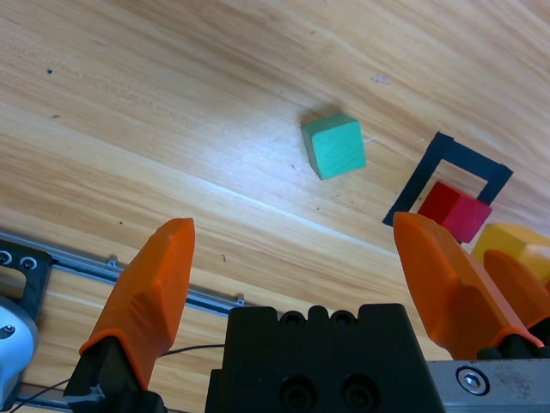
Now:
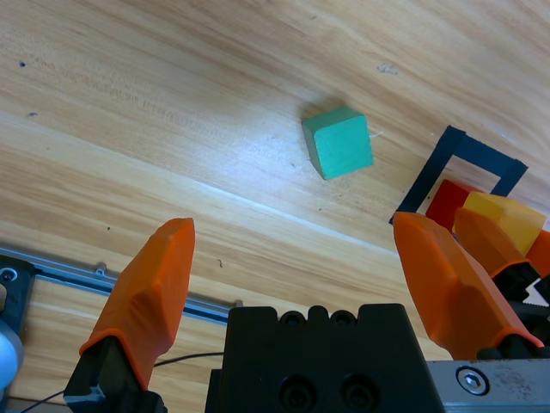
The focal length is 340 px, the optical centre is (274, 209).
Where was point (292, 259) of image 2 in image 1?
[291, 255]
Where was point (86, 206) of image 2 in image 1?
[101, 202]
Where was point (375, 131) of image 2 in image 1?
[369, 136]
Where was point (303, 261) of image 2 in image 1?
[302, 258]
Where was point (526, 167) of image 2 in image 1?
[511, 172]
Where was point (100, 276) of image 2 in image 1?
[112, 268]
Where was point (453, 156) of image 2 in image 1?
[442, 160]
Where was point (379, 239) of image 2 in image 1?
[374, 238]
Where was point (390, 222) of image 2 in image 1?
[384, 222]
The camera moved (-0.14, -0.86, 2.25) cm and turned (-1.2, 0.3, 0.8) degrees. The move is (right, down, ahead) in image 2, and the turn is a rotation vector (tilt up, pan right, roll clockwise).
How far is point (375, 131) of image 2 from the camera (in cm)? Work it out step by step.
Same point in image 1: (369, 136)
Lens distortion: small
Corrected for the turn = (369, 136) rotated by (1.2, -0.3, -0.8) degrees = (366, 127)
Shift in x = 366 - 375 = -9 px, too small to triangulate
Depth ≈ 28.9 cm
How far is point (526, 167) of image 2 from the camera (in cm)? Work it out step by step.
Same point in image 1: (511, 172)
Lens distortion: small
Corrected for the turn = (511, 172) rotated by (1.2, -0.3, -0.8) degrees = (508, 162)
Shift in x = 508 - 526 = -18 px
Pixels from centre = 508 - 274 = 234 px
Depth = (focal length * move right - pixels from centre * move ahead) / shift = (340 * (-0.14) - 234 * 2.25) / (-18) = (-47.6 - 526.5) / (-18) = -574.1 / (-18) = 31.9 cm
